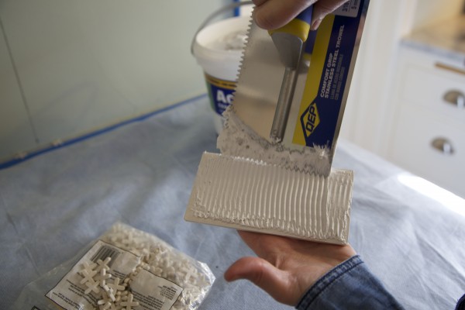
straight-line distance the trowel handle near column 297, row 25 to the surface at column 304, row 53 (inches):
2.0
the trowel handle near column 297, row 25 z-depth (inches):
24.1
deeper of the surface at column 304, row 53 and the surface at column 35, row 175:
surface at column 35, row 175
